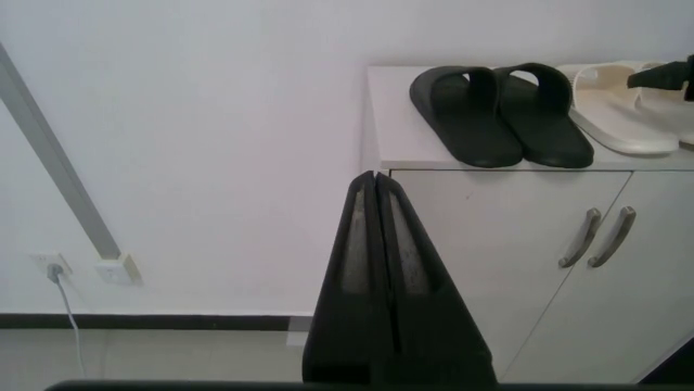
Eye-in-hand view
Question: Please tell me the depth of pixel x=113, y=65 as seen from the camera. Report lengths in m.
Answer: 0.513 metres

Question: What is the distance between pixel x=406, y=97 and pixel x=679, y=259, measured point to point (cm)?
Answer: 38.0 centimetres

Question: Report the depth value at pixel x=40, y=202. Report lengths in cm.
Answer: 66.1 centimetres

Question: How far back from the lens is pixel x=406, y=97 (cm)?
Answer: 42.1 centimetres

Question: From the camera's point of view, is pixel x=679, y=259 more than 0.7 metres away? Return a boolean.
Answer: false

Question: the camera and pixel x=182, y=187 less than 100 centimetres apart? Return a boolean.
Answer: true

